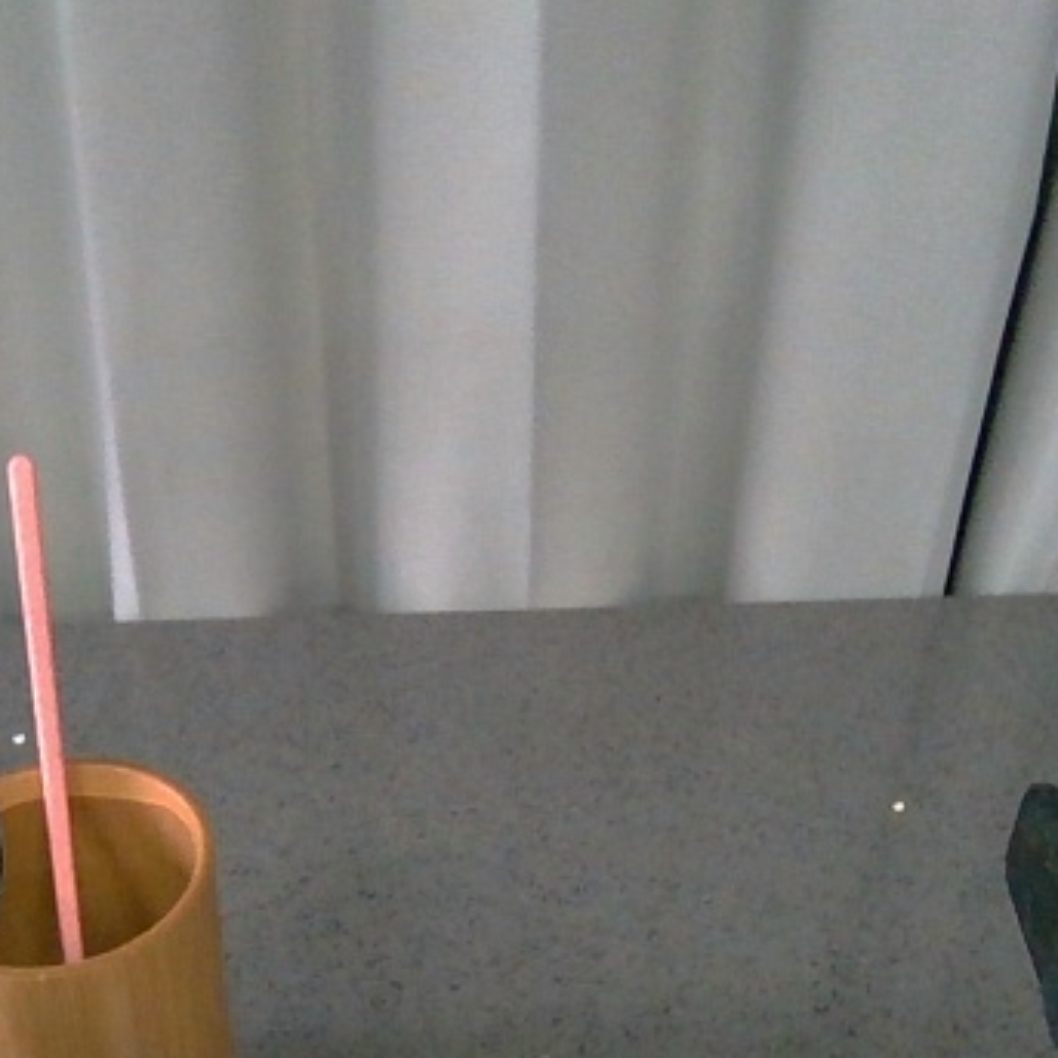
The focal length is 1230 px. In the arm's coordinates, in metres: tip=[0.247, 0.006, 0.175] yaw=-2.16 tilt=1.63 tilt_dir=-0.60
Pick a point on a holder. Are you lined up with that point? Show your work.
Holder: pixel (106, 1016)
Where the gripper would land if lowered straight down: below the image
Offset right in the image ~ -0.079 m
Offset up in the image ~ 0.137 m
Image right, in the arm's axes = (cos(yaw), sin(yaw)) = (cos(-2.16), sin(-2.16)) = (-0.556, -0.831)
Image up, in the arm's axes = (-sin(yaw), cos(yaw)) = (0.831, -0.556)
Move = offset right * image right + offset up * image up = -0.079 * (-0.556, -0.831) + 0.137 * (0.831, -0.556) = (0.158, -0.011) m
Goal = tip + move = (0.247, 0.006) + (0.158, -0.011) = (0.405, -0.005) m
Distance to move = sqrt(0.158**2 + (-0.011)**2) = 0.158 m
Lined up (within 0.02 m)? 0.158 >= 0.02, so no
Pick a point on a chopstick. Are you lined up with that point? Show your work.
Chopstick: pixel (41, 695)
Where the gripper would land if lowered straight down: below the image
Offset right in the image ~ -0.107 m
Offset up in the image ~ 0.212 m
Image right, in the arm's axes = (cos(yaw), sin(yaw)) = (cos(-2.16), sin(-2.16)) = (-0.556, -0.831)
Image up, in the arm's axes = (-sin(yaw), cos(yaw)) = (0.831, -0.556)
Move = offset right * image right + offset up * image up = -0.107 * (-0.556, -0.831) + 0.212 * (0.831, -0.556) = (0.236, -0.029) m
Goal = tip + move = (0.247, 0.006) + (0.236, -0.029) = (0.483, -0.023) m
Distance to move = sqrt(0.236**2 + (-0.029)**2) = 0.238 m
Lined up (within 0.02 m)? 0.238 >= 0.02, so no
